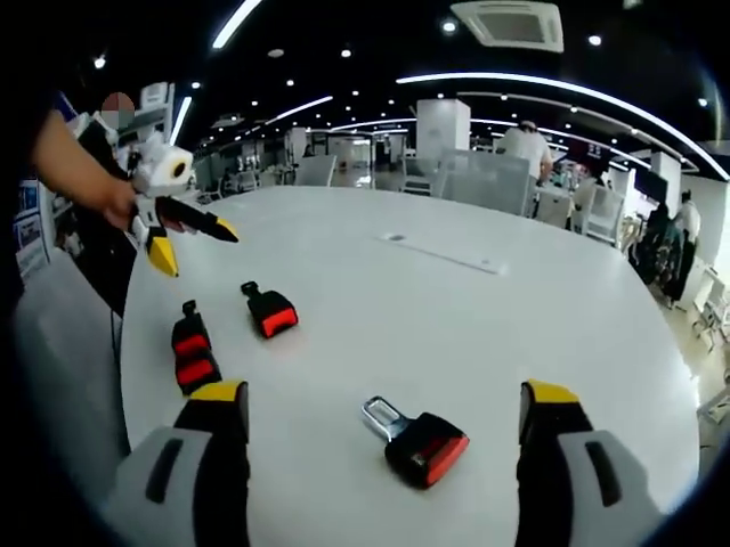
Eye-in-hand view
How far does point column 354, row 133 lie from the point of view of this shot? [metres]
6.013
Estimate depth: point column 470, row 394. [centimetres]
19.7
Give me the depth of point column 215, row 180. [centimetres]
495.9
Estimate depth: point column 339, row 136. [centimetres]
597.6
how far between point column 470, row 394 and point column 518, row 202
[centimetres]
92.7
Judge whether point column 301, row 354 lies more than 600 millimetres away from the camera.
no
